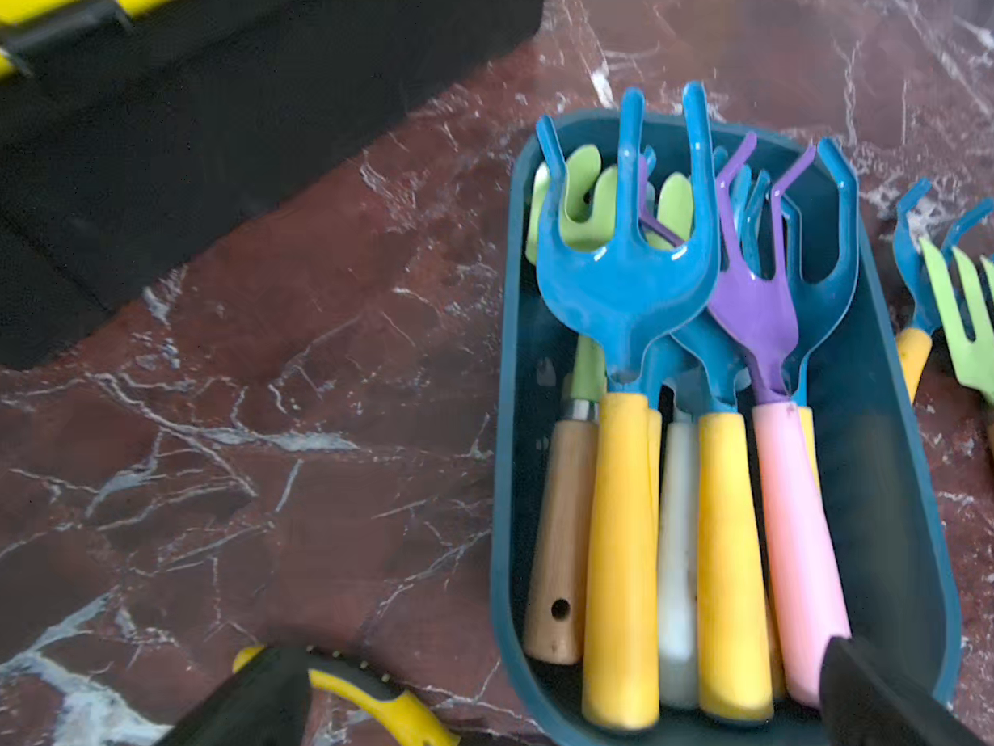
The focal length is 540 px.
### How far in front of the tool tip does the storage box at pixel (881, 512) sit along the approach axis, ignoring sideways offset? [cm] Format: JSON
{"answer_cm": 11.0}

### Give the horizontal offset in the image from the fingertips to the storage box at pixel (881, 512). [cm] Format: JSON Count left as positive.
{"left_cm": -13.0}

